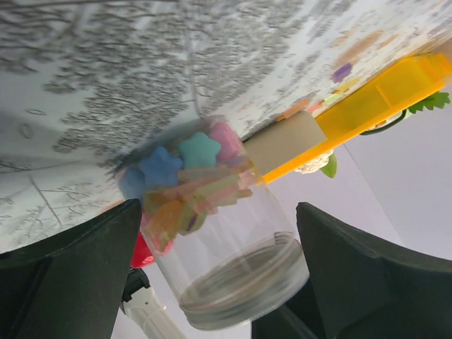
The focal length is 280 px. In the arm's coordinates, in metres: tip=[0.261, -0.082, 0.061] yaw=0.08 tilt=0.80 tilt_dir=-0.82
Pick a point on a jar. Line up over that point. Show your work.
Jar: pixel (233, 265)
Where the gripper would land: (217, 205)
Gap right in the image ≈ -0.009 m, after correcting for the viewing angle (in raw pixels, the point is right of the landing spot)
Gap up in the image ≈ 0.007 m, after correcting for the viewing angle (in raw pixels, the point is below the landing spot)
Image right, in the arm's axes = (cos(yaw), sin(yaw)) = (cos(0.08), sin(0.08)) = (0.997, 0.080)
Image up, in the arm's axes = (-sin(yaw), cos(yaw)) = (-0.080, 0.997)
Move = gap right × image right + gap up × image up = -0.009 × (0.997, 0.080) + 0.007 × (-0.080, 0.997) = (-0.010, 0.006) m
Goal = tip + move = (0.261, -0.082) + (-0.010, 0.006) = (0.251, -0.076) m
Distance to move = √((-0.010)² + 0.006²) = 0.012 m
Already lined up (within 0.02 m)? 0.012 < 0.02, so yes
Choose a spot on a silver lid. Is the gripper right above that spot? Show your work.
Silver lid: pixel (244, 289)
Where the gripper would land: (217, 205)
Gap right in the image ≈ -0.011 m, after correcting for the viewing angle (in raw pixels, the point is right of the landing spot)
Gap up in the image ≈ 0.011 m, after correcting for the viewing angle (in raw pixels, the point is below the landing spot)
Image right, in the arm's axes = (cos(yaw), sin(yaw)) = (cos(0.08), sin(0.08)) = (0.997, 0.080)
Image up, in the arm's axes = (-sin(yaw), cos(yaw)) = (-0.080, 0.997)
Move = gap right × image right + gap up × image up = -0.011 × (0.997, 0.080) + 0.011 × (-0.080, 0.997) = (-0.012, 0.010) m
Goal = tip + move = (0.261, -0.082) + (-0.012, 0.010) = (0.249, -0.072) m
Distance to move = √((-0.012)² + 0.010²) = 0.016 m
Lined up (within 0.02 m)? 0.016 < 0.02, so yes
